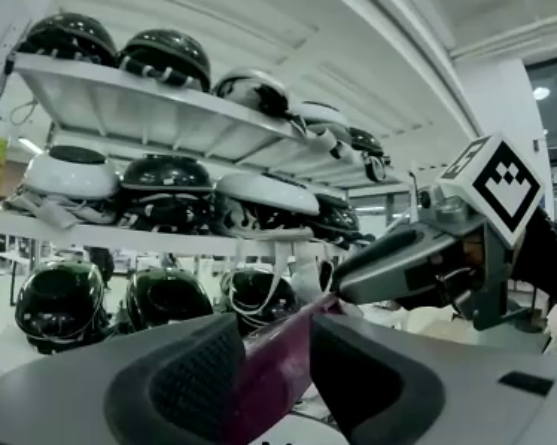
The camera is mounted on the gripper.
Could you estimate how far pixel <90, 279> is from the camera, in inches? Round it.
It's about 28 in away.

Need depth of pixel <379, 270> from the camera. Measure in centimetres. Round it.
Maybe 18 cm.

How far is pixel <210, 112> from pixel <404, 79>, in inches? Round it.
Around 61 in.

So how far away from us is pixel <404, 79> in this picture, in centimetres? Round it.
Pixel <404, 79> sits about 137 cm away.

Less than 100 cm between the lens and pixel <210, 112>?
yep

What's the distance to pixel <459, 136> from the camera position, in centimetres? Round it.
Around 204 cm.

